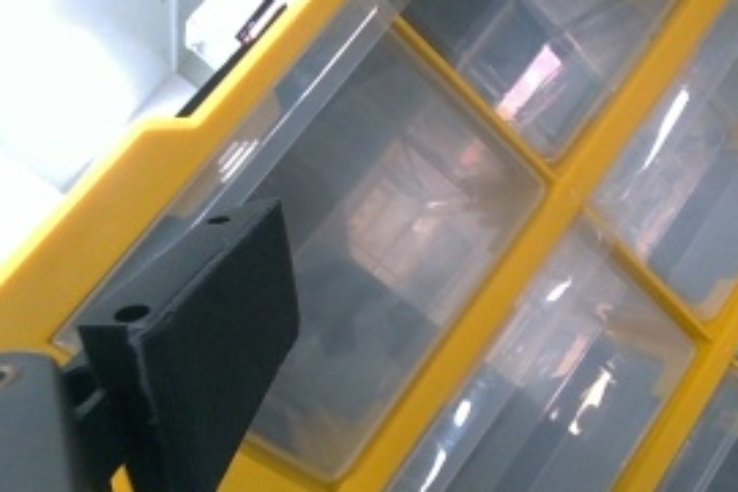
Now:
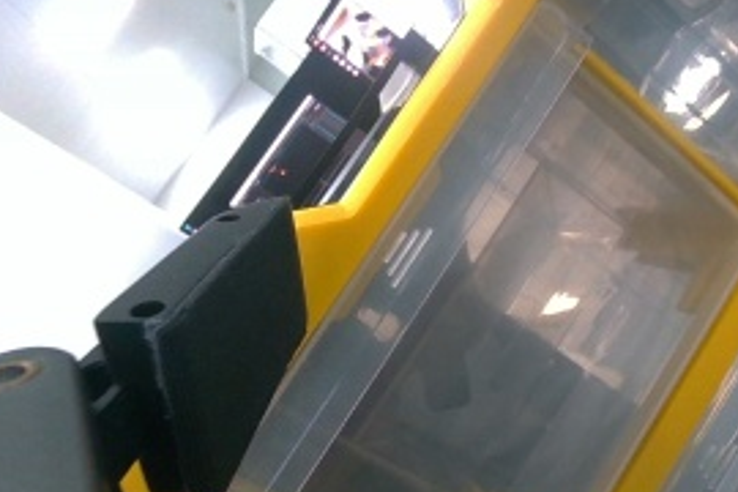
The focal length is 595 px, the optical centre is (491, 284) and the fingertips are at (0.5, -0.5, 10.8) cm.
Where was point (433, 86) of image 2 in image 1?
[272, 35]
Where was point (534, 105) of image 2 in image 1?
[347, 54]
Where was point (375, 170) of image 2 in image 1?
[218, 94]
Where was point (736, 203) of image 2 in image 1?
[531, 164]
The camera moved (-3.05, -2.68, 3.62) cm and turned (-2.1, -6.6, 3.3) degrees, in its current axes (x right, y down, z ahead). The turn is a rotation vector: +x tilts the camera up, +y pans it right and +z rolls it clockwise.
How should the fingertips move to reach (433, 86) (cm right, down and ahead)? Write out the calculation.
Match in image 1: (272, 35)
Lens distortion: small
Without the rotation = (272, 35) rotated by (2.1, 6.6, -3.3) degrees = (330, 29)
Shift in x = 330 - 433 = -103 px
Pixels from centre = 330 - 491 = -161 px
Depth = (focal length * move right - pixels from centre * move ahead) / shift = (595 * (-3.05) - (-161) * 3.62) / (-103) = (-1814.75 - (-582.82)) / (-103) = -1231.93 / (-103) = 12.0 cm
Right of the camera = (x - centre x) * depth / focal length = (433 - 491) * 12.0 / 595 = -1.2 cm
Down from the camera = (y - centre y) * depth / focal length = (86 - 284) * 12.0 / 595 = -4.0 cm
From the fingertips = (right, down, depth) - fingertips = (-1.2, -4.0, 12.0) - (0.5, -0.5, 10.8) = (-1.7, -3.5, 1.2) cm
Between the fingers? no
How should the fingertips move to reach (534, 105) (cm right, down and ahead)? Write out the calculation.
Match in image 1: (347, 54)
Lens distortion: small
Without the rotation = (347, 54) rotated by (2.1, 6.6, -3.3) degrees = (403, 41)
Shift in x = 403 - 534 = -131 px
Pixels from centre = 403 - 491 = -88 px
Depth = (focal length * move right - pixels from centre * move ahead) / shift = (595 * (-3.05) - (-88) * 3.62) / (-131) = (-1814.75 - (-318.56)) / (-131) = -1496.19 / (-131) = 11.4 cm
Right of the camera = (x - centre x) * depth / focal length = (534 - 491) * 11.4 / 595 = 0.8 cm
Down from the camera = (y - centre y) * depth / focal length = (105 - 284) * 11.4 / 595 = -3.4 cm
From the fingertips = (right, down, depth) - fingertips = (0.8, -3.4, 11.4) - (0.5, -0.5, 10.8) = (0.3, -2.9, 0.6) cm
Between the fingers? no
